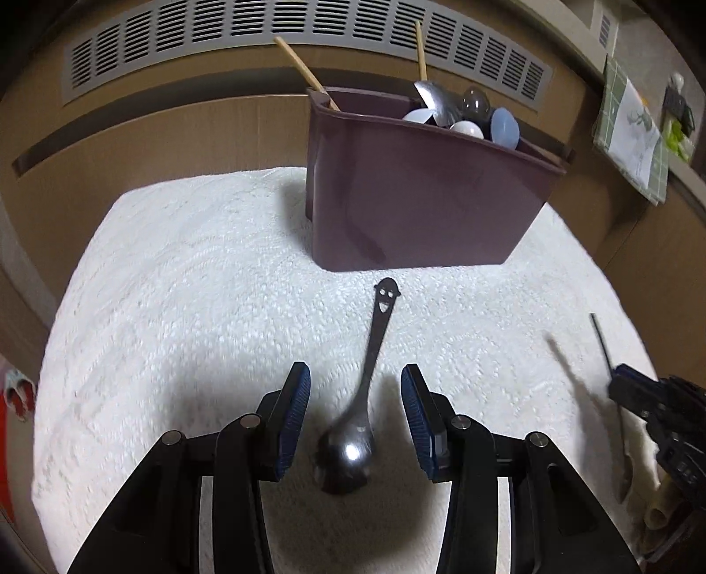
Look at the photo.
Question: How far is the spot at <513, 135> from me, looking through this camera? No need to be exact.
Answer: I'd say 0.17 m.

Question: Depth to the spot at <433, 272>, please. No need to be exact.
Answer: Its depth is about 0.20 m.

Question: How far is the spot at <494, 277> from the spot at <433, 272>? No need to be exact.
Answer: It's about 0.06 m.

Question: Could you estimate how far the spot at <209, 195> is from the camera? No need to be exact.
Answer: Maybe 0.22 m.

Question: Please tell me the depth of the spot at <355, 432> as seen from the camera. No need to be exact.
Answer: About 0.12 m.

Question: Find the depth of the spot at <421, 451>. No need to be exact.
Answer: 0.08 m from the camera.

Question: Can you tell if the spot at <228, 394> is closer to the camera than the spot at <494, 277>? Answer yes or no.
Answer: yes

